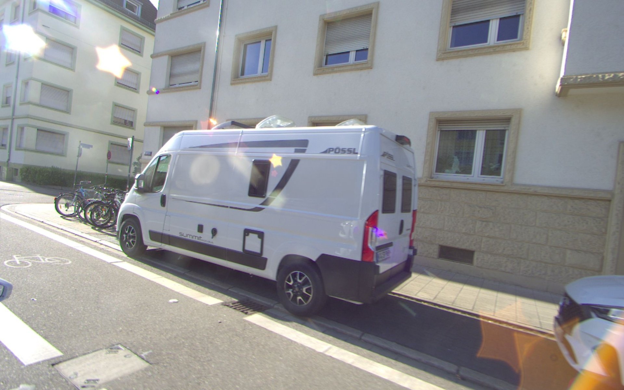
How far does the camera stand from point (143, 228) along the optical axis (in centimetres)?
604

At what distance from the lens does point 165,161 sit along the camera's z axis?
19.0 ft

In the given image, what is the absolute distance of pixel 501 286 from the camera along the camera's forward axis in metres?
6.73

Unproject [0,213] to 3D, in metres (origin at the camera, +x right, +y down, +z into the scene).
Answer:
(-9.17, 0.26, 9.41)

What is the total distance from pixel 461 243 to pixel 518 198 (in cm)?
153

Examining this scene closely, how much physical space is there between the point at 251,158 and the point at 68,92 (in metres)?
26.9

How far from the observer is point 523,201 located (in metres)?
6.96

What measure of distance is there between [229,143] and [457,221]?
5548mm

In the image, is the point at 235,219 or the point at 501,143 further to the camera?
the point at 501,143

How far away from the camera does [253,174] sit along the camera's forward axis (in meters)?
4.65

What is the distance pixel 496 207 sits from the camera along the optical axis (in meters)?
7.21

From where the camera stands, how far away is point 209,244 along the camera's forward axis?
16.8 feet

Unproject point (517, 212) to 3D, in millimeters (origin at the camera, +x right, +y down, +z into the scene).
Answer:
(4450, 174, 7007)

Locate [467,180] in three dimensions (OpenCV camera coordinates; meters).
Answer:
(3.69, -0.55, 7.71)

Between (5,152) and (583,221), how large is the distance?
1337 inches

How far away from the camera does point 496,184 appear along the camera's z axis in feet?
23.5

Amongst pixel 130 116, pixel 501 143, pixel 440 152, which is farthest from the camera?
pixel 130 116

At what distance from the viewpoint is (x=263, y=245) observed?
14.7 ft

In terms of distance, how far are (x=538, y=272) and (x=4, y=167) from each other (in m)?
33.2

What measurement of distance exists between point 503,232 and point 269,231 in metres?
5.51

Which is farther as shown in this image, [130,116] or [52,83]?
[130,116]

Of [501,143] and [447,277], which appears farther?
[501,143]

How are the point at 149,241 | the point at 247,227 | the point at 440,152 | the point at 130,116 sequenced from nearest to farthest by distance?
the point at 247,227 → the point at 149,241 → the point at 440,152 → the point at 130,116
